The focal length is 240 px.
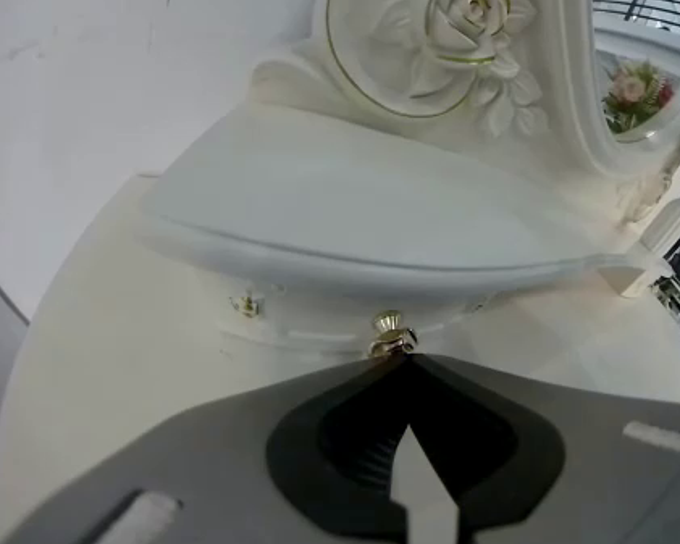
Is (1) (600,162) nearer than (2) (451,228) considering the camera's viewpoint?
No

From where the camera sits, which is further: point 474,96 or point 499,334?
point 499,334

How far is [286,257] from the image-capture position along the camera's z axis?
0.220 feet

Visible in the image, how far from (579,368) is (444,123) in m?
0.261

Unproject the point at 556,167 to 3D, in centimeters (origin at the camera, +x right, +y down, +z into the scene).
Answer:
(22.6, -11.0, 17.7)

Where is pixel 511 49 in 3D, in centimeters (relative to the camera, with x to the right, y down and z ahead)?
(11.4, -16.1, 10.2)

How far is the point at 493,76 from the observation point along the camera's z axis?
4.67 inches

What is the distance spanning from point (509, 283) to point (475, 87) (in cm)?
14.9

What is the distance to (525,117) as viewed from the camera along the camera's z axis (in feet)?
0.466

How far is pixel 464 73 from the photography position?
11.5 cm

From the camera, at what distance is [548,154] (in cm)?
16.7

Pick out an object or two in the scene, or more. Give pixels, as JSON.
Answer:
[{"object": "gold knob", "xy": [391, 336]}]

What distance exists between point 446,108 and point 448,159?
1.48 inches

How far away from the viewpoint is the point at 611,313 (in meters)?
0.214

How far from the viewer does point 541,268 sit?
0.088 meters

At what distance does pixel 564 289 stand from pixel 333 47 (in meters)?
0.353

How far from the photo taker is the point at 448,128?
0.508 ft

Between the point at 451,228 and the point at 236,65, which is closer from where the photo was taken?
the point at 451,228
